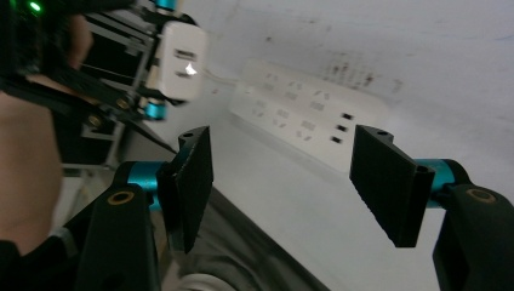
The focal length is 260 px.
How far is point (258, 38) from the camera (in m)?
0.43
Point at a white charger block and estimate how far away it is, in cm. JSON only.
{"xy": [184, 38], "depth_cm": 18.4}
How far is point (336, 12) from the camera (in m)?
0.35
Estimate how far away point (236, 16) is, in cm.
46.8
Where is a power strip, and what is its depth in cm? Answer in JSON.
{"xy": [306, 109], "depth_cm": 32.5}
